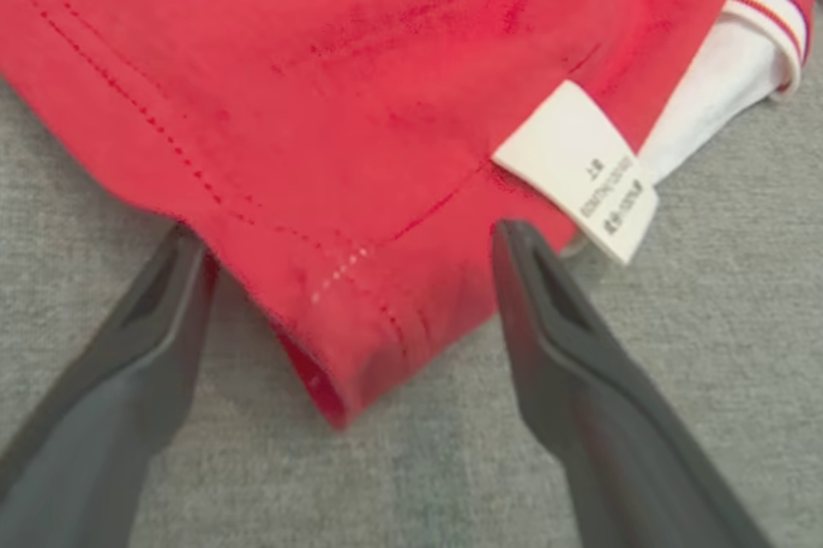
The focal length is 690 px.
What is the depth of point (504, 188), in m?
0.129
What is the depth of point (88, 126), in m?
0.115
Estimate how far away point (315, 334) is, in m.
0.101
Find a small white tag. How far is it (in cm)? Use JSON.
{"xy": [568, 153], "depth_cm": 13.1}
